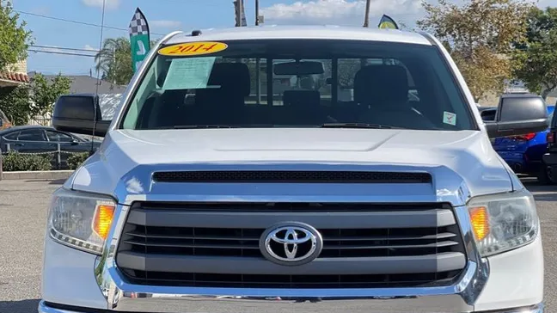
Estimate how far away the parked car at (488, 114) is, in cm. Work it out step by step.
Opposite edges: (478, 109), (496, 109)
Real size ≈ 33.8 cm
Size in pixels = 496 − 478 = 18 px
Focal length ≈ 970 px
Distance = focal length × real size / size in pixels = 970 × 33.8 / 18 = 1821.4 cm
